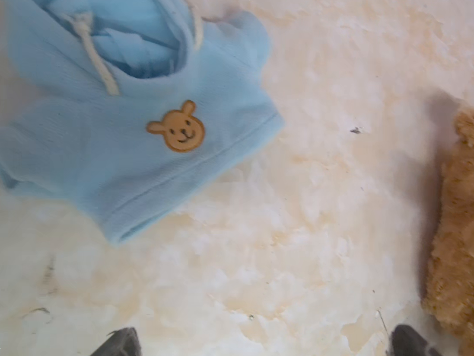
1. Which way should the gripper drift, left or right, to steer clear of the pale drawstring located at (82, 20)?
right
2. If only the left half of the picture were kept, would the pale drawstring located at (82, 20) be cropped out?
no
